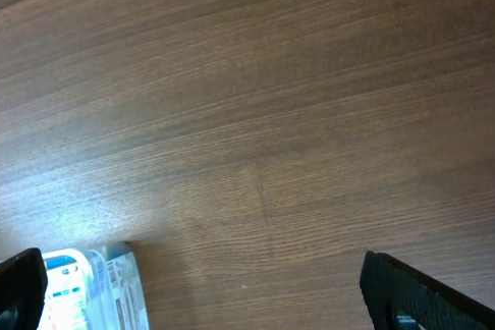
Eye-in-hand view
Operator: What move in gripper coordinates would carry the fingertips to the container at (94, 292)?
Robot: left: 3.9in, down: 6.0in and forward: 4.9in
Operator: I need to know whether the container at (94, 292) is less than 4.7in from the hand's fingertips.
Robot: no
